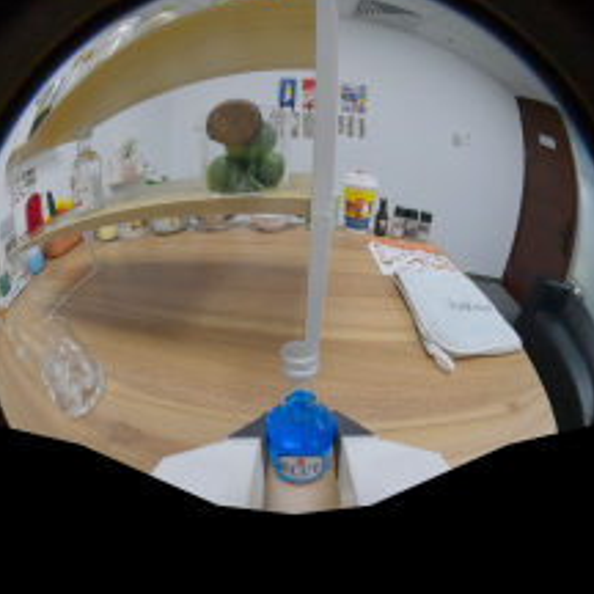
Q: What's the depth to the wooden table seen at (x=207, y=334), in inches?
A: Around 10.3 in.
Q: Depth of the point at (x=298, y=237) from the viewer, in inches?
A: Somewhere near 21.0 in.
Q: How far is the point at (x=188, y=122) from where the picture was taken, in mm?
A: Depth: 1469 mm.
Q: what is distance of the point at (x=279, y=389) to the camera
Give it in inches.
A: About 8.1 in from the camera.
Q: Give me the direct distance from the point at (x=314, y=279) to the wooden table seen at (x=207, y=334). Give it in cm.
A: It comes to 16.9 cm.
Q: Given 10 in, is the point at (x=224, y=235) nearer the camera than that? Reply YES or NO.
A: NO
